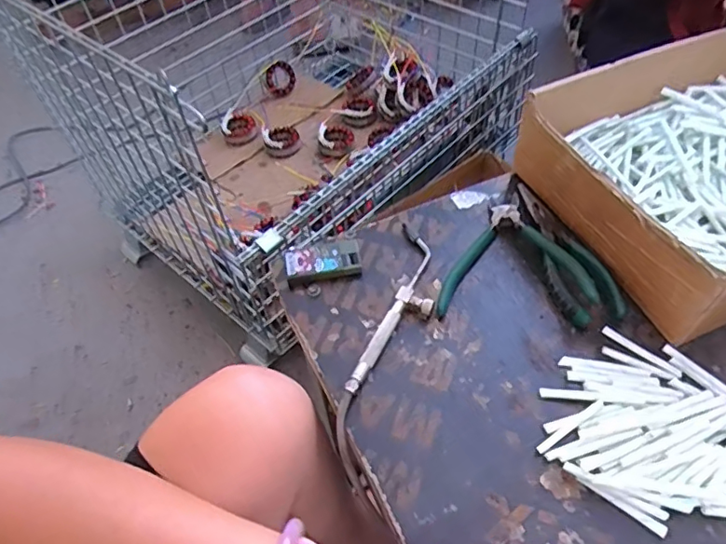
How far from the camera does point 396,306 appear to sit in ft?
1.477

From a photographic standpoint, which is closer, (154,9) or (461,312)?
(461,312)

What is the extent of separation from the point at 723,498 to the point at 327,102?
48.87 inches

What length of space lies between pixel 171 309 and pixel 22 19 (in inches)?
23.16

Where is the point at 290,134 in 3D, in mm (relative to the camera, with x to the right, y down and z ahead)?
(-172, -325, 1279)

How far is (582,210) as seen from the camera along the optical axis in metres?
0.472

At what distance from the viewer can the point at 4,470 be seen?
27.9 cm

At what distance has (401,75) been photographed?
125.2 cm

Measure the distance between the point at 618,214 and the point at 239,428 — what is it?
328 mm

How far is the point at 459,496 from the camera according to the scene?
1.204 ft

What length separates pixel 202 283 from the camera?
3.545ft

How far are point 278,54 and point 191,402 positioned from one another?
1.314 metres

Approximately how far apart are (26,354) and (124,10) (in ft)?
2.495

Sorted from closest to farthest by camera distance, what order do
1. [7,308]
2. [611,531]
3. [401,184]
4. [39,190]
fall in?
[611,531] → [401,184] → [7,308] → [39,190]

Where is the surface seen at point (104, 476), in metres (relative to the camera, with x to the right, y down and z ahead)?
(-0.144, 0.114, 0.301)

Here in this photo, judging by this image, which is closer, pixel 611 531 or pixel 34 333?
pixel 611 531

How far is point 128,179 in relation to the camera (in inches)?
43.21

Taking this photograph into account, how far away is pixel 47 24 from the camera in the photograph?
0.809 m

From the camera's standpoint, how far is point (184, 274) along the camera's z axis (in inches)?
42.80

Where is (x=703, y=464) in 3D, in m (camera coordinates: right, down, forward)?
(0.228, 0.129, 0.363)

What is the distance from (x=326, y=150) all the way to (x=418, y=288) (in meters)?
0.846

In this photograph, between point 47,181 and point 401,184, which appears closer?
point 401,184

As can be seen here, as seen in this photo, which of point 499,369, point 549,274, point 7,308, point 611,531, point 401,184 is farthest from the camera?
point 7,308
